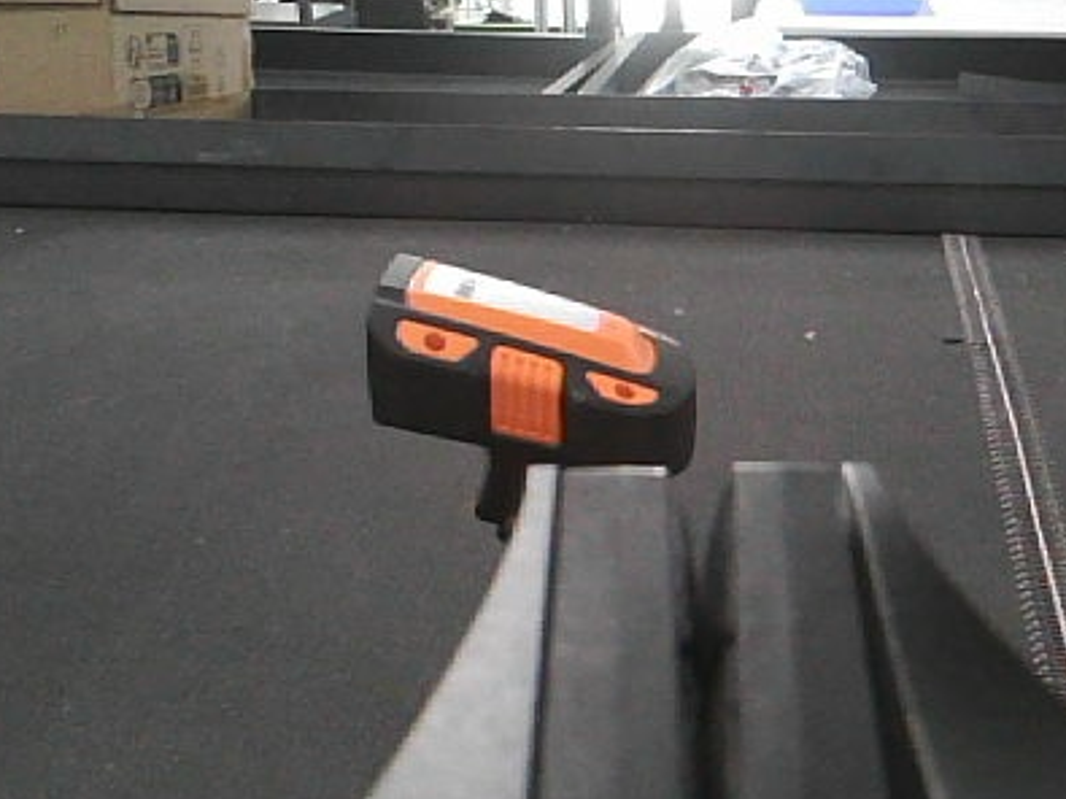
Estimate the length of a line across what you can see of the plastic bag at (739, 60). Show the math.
Real size ≈ 27.6 cm
Opposite edges: (668, 59), (868, 63)
Size in pixels = sqrt((868 - 668)^2 + (63 - 59)^2) = 200 px
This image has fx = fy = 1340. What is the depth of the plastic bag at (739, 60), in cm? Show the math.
Distance from the camera = focal length * real size / size in pixels = 1340 * 27.6 / 200 = 184.9 cm
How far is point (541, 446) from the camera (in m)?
0.40
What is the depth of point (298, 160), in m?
1.08
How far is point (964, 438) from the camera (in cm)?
70.7
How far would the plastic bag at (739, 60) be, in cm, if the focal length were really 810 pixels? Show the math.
Distance from the camera = focal length * real size / size in pixels = 810 * 27.6 / 200 = 111.8 cm
